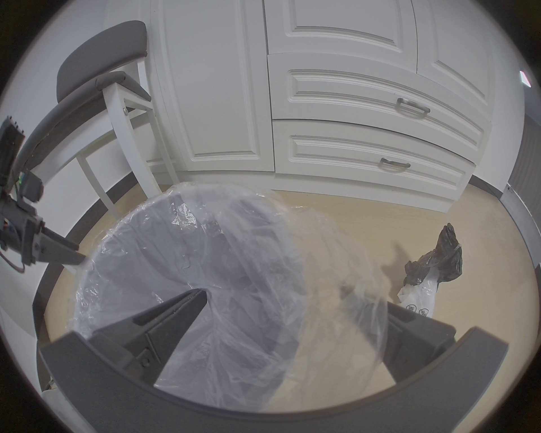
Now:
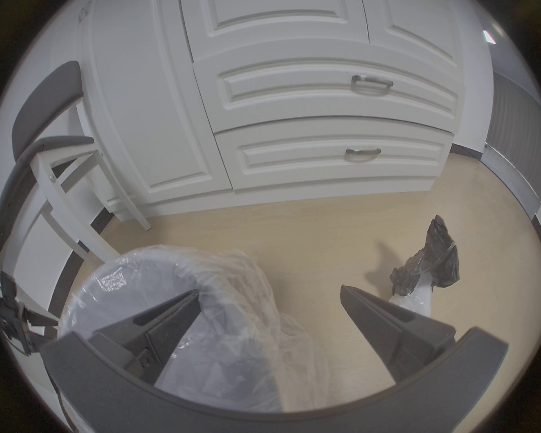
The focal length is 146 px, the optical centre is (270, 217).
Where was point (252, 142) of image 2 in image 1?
[304, 135]
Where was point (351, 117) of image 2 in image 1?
[391, 132]
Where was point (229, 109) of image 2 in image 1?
[292, 102]
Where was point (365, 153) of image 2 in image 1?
[397, 165]
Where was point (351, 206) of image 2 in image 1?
[375, 210]
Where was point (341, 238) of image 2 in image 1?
[364, 233]
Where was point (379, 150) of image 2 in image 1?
[409, 165]
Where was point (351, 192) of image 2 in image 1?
[377, 198]
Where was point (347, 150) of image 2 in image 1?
[382, 159]
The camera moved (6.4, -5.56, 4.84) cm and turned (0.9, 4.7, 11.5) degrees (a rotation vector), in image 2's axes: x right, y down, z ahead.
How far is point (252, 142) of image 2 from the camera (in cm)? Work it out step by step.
Same point in image 1: (304, 135)
Lens distortion: too large to triangulate
Depth by eye ≈ 35.4 cm
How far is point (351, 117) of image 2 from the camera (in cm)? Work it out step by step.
Same point in image 1: (391, 132)
Lens distortion: too large to triangulate
Depth by eye ≈ 28.8 cm
